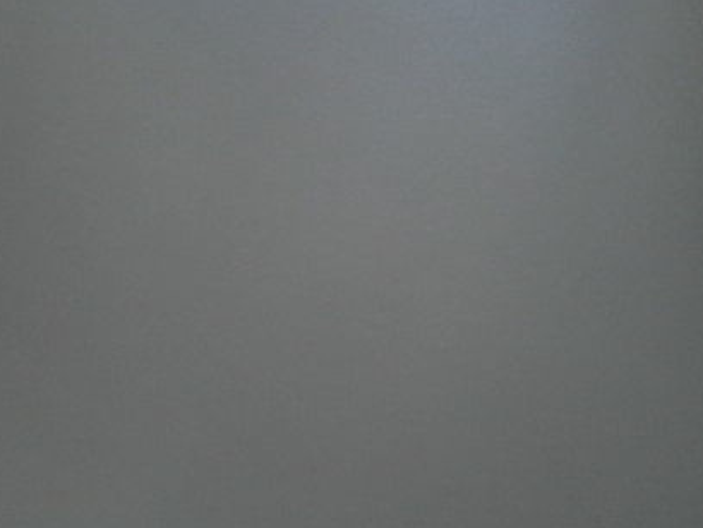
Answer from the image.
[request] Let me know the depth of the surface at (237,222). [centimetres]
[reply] 29.0cm
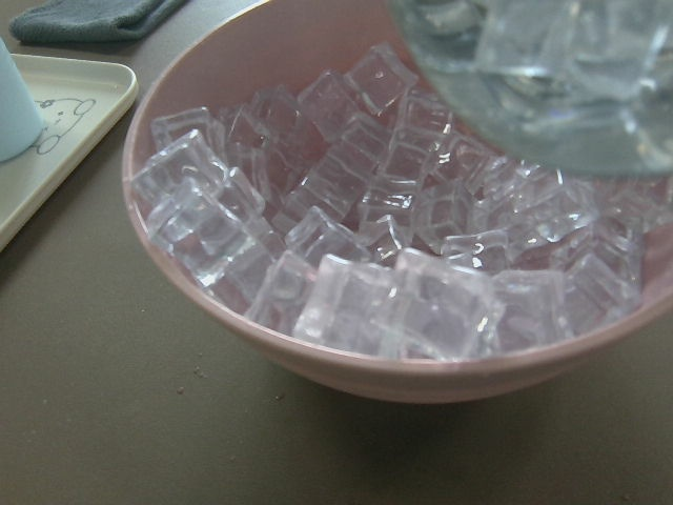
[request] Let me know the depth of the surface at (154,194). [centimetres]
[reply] 13.9cm
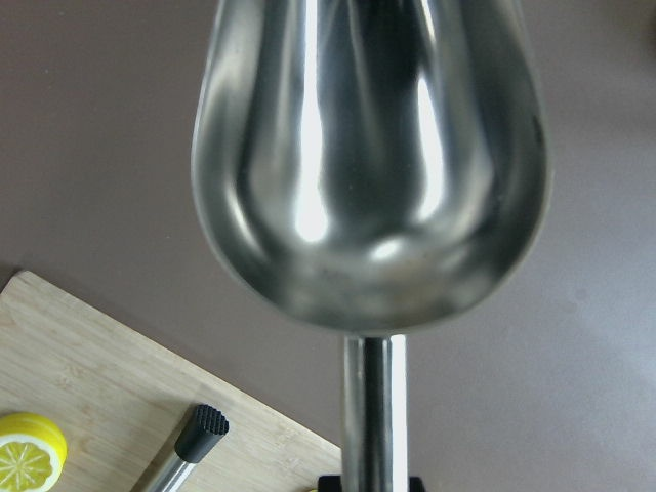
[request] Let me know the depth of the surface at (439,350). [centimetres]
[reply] 42.6cm
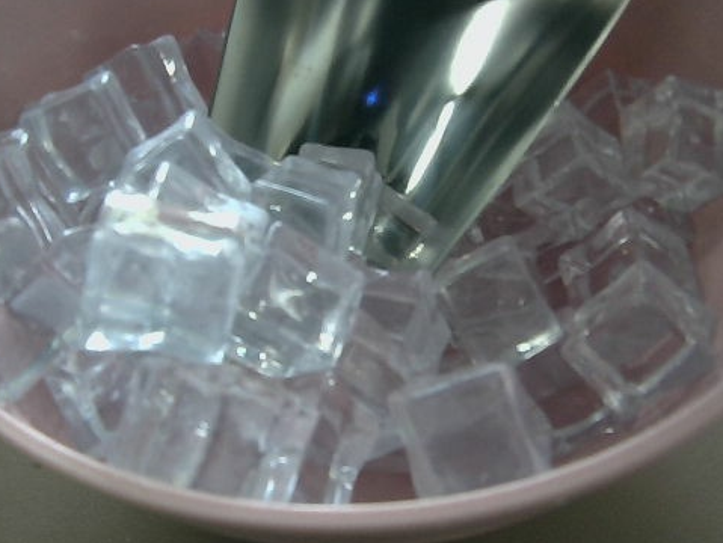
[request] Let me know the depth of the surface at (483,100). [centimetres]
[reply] 16.6cm
